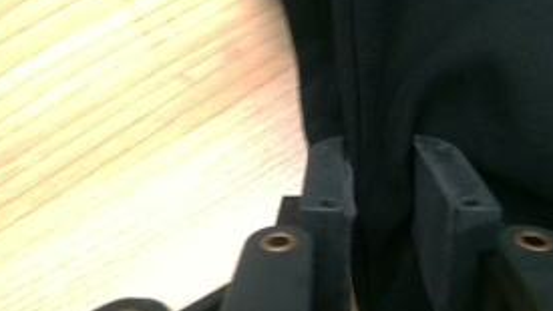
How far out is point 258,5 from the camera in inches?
5.88

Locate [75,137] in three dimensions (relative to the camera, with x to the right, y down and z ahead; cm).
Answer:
(-6.0, -0.6, 14.1)

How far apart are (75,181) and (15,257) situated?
2.5 centimetres

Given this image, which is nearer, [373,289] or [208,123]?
[373,289]

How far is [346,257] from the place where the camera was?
75 millimetres

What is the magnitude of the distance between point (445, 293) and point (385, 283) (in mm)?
20

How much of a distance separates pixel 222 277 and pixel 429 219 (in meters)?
0.062

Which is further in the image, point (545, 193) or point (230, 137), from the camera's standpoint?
point (230, 137)

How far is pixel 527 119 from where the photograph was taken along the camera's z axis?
0.101 m

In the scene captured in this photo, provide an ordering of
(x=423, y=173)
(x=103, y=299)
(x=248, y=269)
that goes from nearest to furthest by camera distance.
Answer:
(x=248, y=269) < (x=423, y=173) < (x=103, y=299)

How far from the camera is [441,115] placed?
0.109 metres

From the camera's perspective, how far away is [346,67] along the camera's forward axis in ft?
0.340

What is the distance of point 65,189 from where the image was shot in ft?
0.447

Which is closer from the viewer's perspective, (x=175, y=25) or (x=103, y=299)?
(x=103, y=299)

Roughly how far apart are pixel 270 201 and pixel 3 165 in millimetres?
81

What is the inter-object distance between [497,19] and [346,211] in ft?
0.250

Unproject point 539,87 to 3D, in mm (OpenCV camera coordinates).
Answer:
(66, -17, 101)

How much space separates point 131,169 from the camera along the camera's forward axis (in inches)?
5.34

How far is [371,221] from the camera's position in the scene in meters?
0.096

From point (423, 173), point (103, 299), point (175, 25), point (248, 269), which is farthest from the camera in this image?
point (175, 25)

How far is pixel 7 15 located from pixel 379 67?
5.12 inches

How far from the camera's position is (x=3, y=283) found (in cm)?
13.0

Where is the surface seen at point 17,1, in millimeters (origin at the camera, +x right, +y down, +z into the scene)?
(-88, -53, 161)
